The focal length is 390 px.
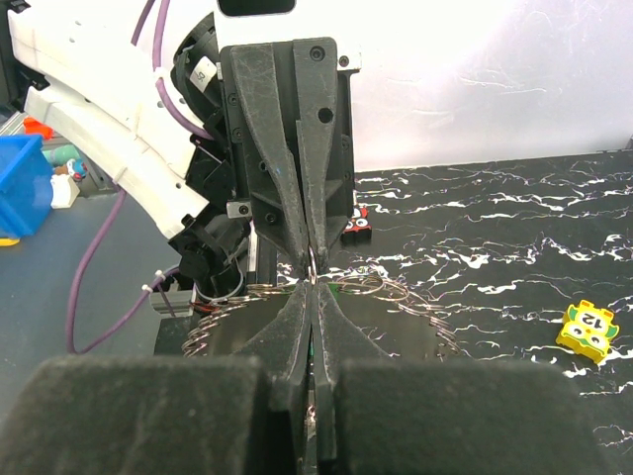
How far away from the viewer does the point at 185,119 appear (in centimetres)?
32.2

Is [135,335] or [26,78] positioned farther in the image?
[135,335]

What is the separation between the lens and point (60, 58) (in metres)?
0.321

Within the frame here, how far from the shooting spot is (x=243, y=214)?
23.3cm

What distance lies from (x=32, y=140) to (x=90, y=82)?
1.444 ft

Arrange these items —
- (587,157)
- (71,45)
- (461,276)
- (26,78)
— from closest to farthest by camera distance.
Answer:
(71,45)
(26,78)
(461,276)
(587,157)

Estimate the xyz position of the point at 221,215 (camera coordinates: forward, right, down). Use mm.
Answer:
(442, -109, -30)

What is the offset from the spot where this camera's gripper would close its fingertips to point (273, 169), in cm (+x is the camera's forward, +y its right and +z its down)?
(2.9, -1.8, -5.3)

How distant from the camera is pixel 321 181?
175 millimetres

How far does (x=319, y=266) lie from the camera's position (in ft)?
0.521

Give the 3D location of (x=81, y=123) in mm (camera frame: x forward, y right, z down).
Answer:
(375, -230, -115)

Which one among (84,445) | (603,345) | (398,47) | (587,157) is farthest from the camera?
(587,157)

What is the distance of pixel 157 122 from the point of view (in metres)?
0.331

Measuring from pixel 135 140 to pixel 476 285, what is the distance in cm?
45.7

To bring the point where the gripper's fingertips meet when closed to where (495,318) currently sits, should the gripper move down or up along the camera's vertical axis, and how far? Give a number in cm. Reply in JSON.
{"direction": "down", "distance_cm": 7.8}

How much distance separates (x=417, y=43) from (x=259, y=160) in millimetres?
530

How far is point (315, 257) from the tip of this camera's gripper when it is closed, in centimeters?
1.7

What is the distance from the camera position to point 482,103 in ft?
2.296

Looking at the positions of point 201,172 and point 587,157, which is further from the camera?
point 587,157

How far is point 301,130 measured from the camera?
0.186 metres

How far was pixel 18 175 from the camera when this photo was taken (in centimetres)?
62.0

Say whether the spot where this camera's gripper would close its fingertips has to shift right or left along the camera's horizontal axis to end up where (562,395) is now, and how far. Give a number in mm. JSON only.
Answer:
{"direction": "right", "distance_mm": 22}

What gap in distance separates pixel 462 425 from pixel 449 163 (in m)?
0.820

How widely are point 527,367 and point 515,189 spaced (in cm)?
72.1

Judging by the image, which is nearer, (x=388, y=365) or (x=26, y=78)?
(x=388, y=365)

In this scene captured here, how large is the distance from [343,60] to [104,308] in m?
0.492

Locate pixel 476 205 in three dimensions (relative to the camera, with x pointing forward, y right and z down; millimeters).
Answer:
(645, 265, -60)
